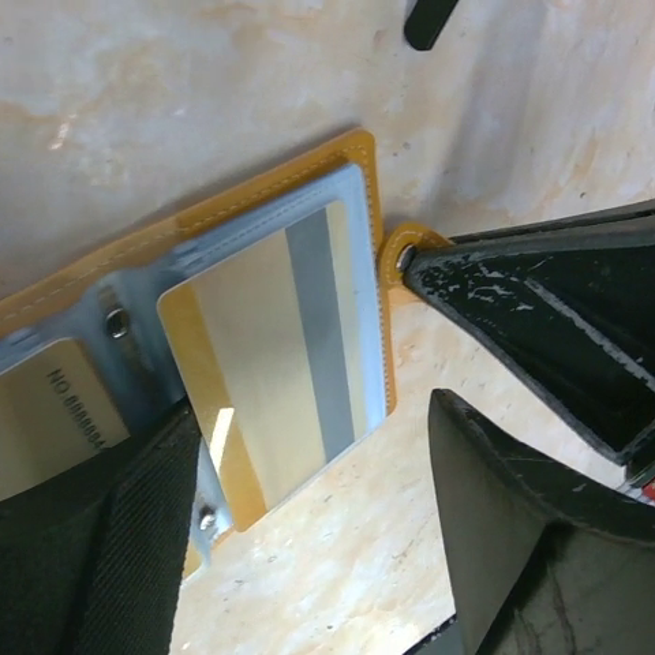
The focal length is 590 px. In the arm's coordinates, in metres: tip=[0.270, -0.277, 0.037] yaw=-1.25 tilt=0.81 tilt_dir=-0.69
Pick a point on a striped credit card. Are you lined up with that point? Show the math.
Striped credit card: pixel (270, 319)
Going straight down, the gripper lands at: (272, 374)
Error right in the image ≈ -0.001 m
Error up in the image ≈ 0.017 m
Image right, in the arm's axes = (cos(yaw), sin(yaw)) = (cos(-1.25), sin(-1.25)) = (0.315, -0.949)
Image up, in the arm's axes = (-sin(yaw), cos(yaw)) = (0.949, 0.315)
Move = error right × image right + error up × image up = -0.001 × (0.315, -0.949) + 0.017 × (0.949, 0.315) = (0.016, 0.006) m
Goal = tip + move = (0.270, -0.277) + (0.016, 0.006) = (0.286, -0.271) m
Distance to move = √(0.016² + 0.006²) = 0.017 m
Lined up (within 0.02 m)? 0.017 < 0.02, so yes
